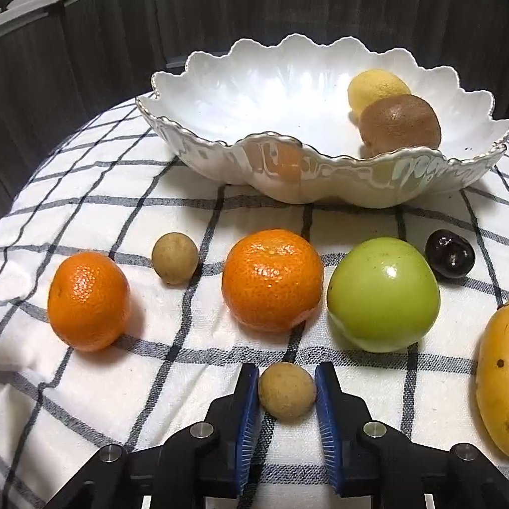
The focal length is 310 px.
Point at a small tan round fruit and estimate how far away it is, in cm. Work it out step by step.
Location: (288, 392)
Edge pixels: (265, 370), (307, 411)
Size in the image = √((307 - 265)² + (411 - 370)²) = 59 px
Real size ≈ 2.3 cm
Distance from the camera = focal length · real size / size in the image = 310 · 2.3 / 59 = 12.1 cm
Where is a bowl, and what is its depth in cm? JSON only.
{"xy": [257, 115], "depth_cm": 26.0}
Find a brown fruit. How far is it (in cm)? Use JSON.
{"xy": [404, 120], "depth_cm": 17.6}
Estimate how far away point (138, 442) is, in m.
0.110
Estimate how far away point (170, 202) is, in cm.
19.8
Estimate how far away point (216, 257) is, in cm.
17.0
